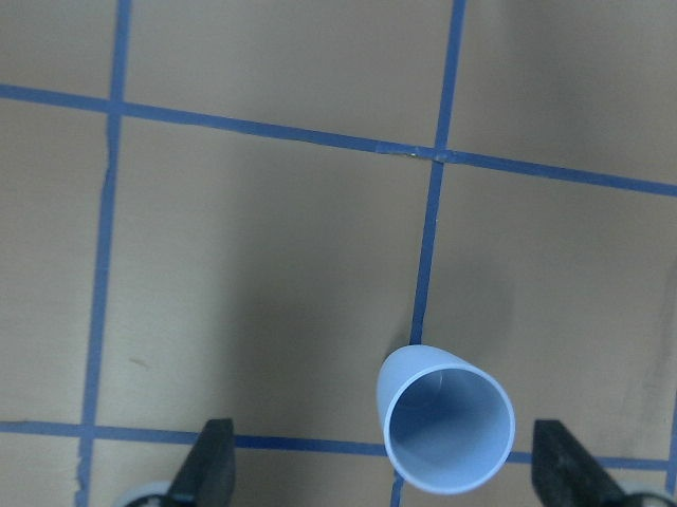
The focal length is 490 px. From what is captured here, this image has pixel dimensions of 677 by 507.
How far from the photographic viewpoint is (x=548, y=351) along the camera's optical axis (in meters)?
0.408

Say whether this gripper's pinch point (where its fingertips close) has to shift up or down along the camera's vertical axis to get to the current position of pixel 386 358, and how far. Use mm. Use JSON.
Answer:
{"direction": "down", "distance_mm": 24}

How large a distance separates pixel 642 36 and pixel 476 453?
364 millimetres

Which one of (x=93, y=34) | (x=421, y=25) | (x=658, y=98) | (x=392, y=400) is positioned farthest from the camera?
(x=658, y=98)

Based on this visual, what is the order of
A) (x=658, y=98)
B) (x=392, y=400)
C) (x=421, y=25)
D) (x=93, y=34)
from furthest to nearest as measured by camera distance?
(x=658, y=98), (x=421, y=25), (x=93, y=34), (x=392, y=400)

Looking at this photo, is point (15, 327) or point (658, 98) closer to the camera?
point (15, 327)

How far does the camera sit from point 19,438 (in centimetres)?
35.8

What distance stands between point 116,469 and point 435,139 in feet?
1.153

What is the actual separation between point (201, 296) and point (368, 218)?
0.141 m

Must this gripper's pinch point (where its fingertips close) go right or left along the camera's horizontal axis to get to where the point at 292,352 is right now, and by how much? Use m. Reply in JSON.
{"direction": "left", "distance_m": 0.050}

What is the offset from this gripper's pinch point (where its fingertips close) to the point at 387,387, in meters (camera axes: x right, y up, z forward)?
(0.019, -0.031, 0.169)

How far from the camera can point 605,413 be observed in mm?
417

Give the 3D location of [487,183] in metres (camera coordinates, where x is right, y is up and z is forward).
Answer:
(0.117, 0.058, 0.395)

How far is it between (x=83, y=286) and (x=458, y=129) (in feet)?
1.017

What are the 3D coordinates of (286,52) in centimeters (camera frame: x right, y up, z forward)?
(-4.2, 15.4, 37.1)

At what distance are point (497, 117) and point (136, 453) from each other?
383 millimetres

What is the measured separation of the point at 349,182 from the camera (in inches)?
15.00

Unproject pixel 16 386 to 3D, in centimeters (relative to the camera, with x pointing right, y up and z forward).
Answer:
(-23.7, -9.5, 35.6)

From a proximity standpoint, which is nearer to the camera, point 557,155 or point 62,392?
point 62,392

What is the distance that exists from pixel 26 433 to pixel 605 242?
0.477m

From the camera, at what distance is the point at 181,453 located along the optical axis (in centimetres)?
37.3

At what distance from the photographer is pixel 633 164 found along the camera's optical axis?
41.1 centimetres

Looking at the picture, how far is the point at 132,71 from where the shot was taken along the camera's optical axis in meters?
0.358

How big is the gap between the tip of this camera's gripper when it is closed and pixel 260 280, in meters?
0.231

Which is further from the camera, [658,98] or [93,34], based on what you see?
[658,98]

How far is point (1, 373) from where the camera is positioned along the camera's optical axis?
0.355m

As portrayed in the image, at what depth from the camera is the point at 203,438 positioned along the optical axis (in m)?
0.132
